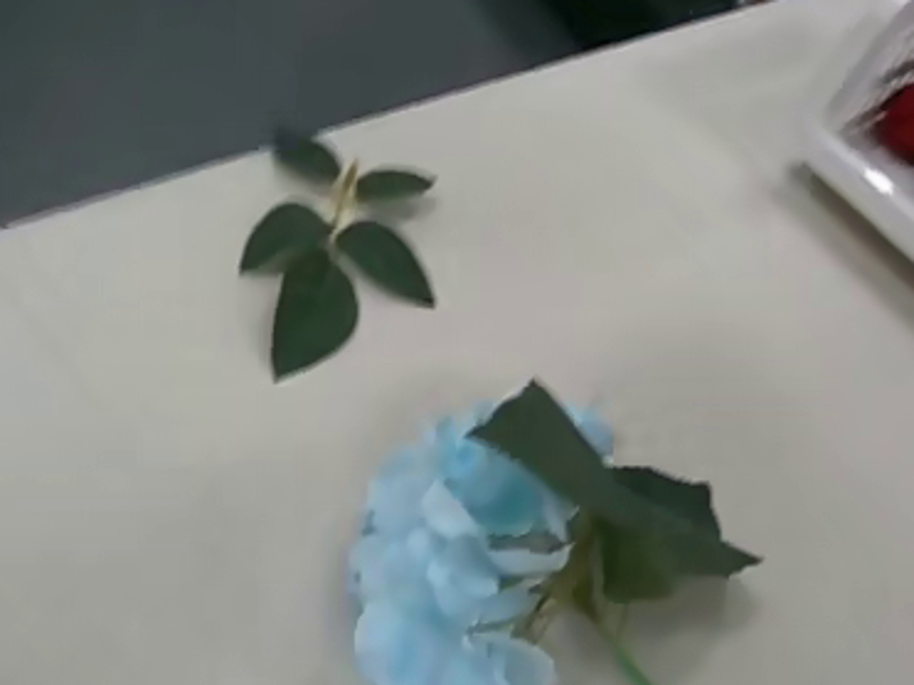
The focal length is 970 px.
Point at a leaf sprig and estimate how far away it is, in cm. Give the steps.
Pixel: (316, 309)
Edges: (247, 244), (432, 296)
Size in pixels = sqrt((432 - 247)**2 + (296 - 244)**2) = 192 px
True size ~ 9.3 cm
Depth = focal length * true size / size in pixels = 970 * 9.3 / 192 = 47.0 cm
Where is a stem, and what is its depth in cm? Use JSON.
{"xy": [631, 671], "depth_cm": 40.4}
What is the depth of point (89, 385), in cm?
39.3
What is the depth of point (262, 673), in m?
0.35
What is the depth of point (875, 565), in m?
0.49
